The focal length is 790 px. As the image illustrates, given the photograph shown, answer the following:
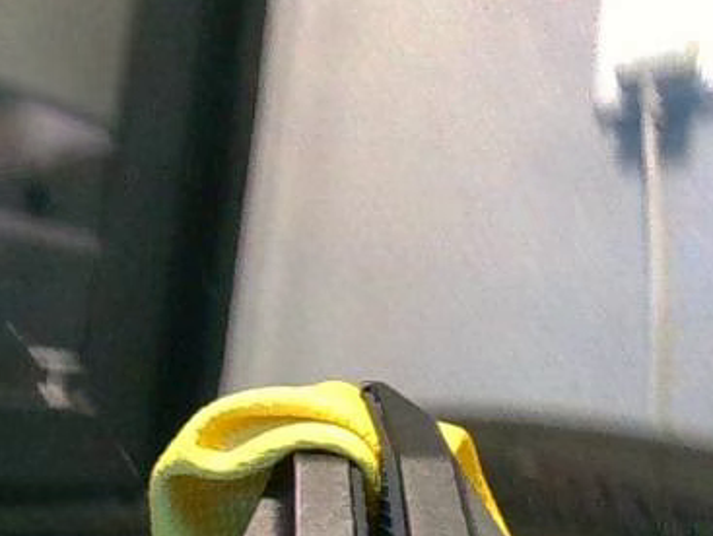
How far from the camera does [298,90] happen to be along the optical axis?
27.04 inches

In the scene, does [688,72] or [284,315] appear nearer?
[688,72]

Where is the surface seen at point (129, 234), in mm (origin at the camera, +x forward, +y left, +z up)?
(627, 186, 27)

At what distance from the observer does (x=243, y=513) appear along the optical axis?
0.285 feet

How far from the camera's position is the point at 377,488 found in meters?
0.084

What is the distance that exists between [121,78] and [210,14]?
104 millimetres

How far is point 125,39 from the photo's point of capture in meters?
0.661

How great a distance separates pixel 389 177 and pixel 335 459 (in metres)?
0.537

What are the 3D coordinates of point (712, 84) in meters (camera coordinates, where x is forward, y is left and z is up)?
(0.489, -0.205, 0.106)

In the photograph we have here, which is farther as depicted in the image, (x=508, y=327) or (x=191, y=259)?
(x=191, y=259)

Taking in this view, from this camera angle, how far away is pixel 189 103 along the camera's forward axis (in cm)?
69.5

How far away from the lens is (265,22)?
70.4 cm

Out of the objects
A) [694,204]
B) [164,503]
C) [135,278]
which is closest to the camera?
[164,503]

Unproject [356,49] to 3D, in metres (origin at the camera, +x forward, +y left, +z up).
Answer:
(0.659, 0.002, 0.178)

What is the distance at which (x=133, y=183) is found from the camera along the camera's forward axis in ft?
2.099

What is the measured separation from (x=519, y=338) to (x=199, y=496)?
0.456m

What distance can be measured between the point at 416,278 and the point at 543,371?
0.117 m

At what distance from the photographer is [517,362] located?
524mm

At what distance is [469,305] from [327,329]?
0.401 ft

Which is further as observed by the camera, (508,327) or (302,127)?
(302,127)

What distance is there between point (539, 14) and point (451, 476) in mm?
533

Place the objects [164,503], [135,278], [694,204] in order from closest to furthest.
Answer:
[164,503]
[694,204]
[135,278]

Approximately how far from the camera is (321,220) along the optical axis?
644 millimetres
